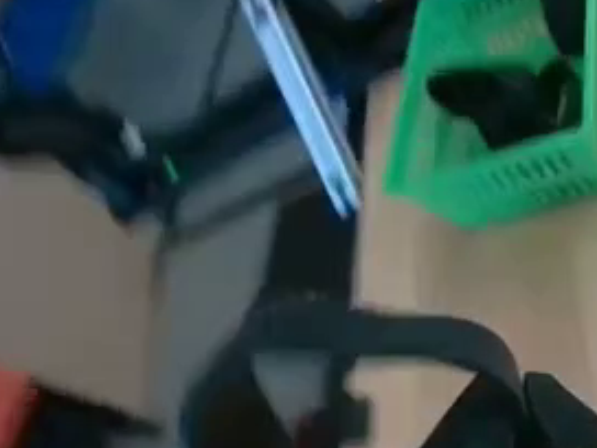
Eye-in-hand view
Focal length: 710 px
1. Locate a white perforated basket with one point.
not found
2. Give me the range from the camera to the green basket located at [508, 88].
roughly 35.4 cm
